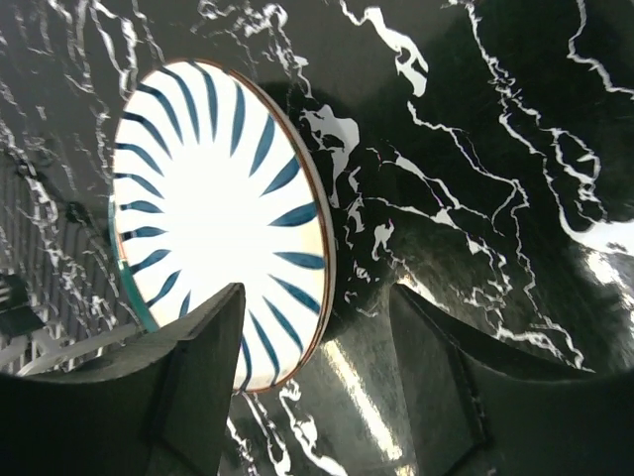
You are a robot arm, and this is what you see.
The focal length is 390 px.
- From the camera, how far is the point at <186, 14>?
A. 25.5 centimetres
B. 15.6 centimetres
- A. 25.5 centimetres
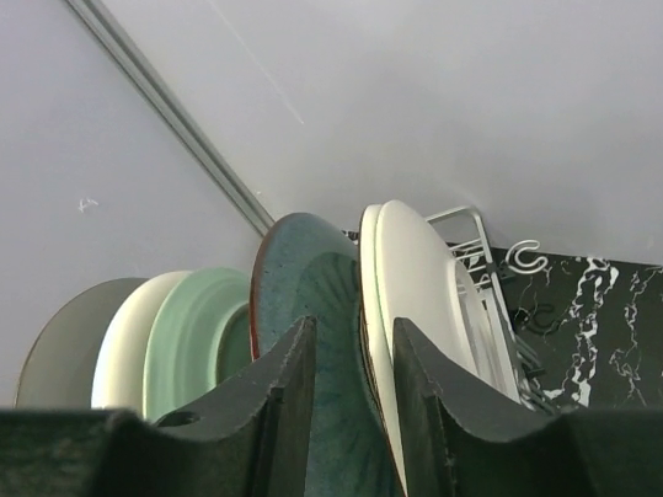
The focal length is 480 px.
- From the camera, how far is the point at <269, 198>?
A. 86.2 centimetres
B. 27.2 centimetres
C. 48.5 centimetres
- A. 86.2 centimetres
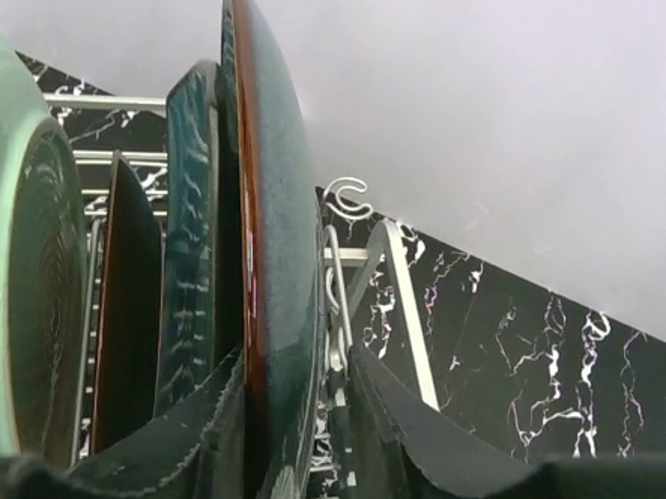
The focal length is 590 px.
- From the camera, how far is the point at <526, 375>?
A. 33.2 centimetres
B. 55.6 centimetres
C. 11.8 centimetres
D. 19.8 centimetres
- B. 55.6 centimetres
